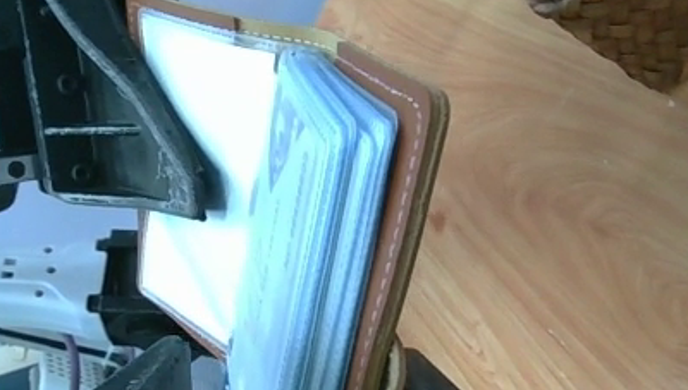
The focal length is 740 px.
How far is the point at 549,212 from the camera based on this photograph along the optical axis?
1.280 ft

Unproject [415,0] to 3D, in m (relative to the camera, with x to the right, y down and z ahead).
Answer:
(0.055, -0.149, 0.590)

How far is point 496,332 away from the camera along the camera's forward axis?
1.287 ft

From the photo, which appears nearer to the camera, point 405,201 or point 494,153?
point 405,201

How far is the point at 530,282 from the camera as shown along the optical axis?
384 millimetres

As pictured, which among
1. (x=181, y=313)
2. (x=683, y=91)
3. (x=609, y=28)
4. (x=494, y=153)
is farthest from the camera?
(x=494, y=153)

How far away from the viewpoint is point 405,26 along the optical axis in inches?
23.25

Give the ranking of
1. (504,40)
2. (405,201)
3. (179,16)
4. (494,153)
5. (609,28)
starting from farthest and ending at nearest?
(504,40) > (494,153) > (609,28) > (179,16) > (405,201)

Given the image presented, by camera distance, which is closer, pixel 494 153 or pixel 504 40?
pixel 494 153

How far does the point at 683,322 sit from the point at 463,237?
6.21 inches

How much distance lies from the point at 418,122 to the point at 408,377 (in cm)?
4.1

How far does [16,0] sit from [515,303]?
0.273m

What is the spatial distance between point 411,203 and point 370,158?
10mm

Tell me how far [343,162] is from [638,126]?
273 mm

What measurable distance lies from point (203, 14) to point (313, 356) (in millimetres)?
106

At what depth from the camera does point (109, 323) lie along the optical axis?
0.498 m

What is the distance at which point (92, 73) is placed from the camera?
0.789 ft

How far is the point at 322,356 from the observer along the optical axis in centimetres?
13.3

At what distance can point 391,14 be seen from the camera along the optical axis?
61.5cm

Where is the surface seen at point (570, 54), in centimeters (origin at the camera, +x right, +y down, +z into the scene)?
(12.4, -7.6, 41.8)

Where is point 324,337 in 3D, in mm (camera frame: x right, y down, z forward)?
(-4, 26, 133)

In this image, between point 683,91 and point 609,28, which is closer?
point 609,28

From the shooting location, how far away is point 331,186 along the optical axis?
0.424ft
